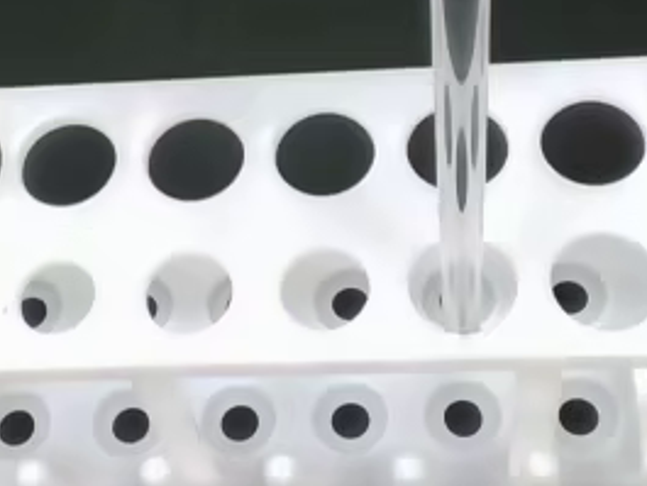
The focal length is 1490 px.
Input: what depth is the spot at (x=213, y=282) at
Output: 33.1 cm
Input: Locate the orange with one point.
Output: The camera can't see the orange from here.
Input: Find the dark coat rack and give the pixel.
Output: I don't see any dark coat rack in this image.
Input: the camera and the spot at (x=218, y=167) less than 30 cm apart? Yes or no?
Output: no
